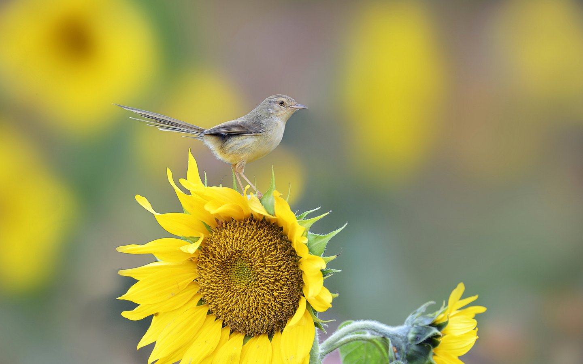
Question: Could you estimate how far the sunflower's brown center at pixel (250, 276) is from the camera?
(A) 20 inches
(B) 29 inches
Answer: (A) 20 inches

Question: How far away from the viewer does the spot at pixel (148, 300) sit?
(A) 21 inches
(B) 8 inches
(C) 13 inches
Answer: (A) 21 inches

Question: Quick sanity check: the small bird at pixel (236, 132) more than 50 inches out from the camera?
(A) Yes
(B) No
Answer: (B) No

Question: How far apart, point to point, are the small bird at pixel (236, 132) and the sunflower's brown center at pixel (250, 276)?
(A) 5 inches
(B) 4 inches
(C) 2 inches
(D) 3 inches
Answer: (B) 4 inches

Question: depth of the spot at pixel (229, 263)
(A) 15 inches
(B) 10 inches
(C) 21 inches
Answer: (C) 21 inches

